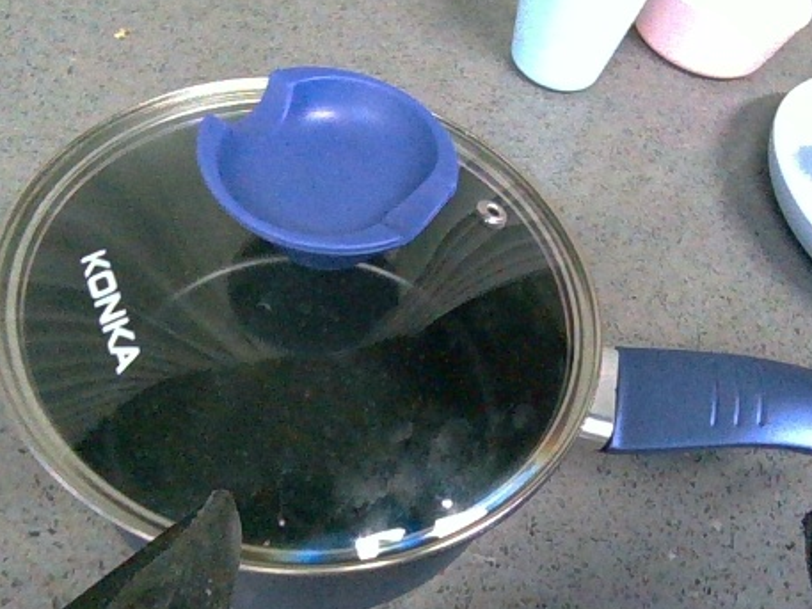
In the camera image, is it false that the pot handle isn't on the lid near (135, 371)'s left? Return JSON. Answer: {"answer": "no"}
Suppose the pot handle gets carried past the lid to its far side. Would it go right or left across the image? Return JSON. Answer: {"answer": "left"}
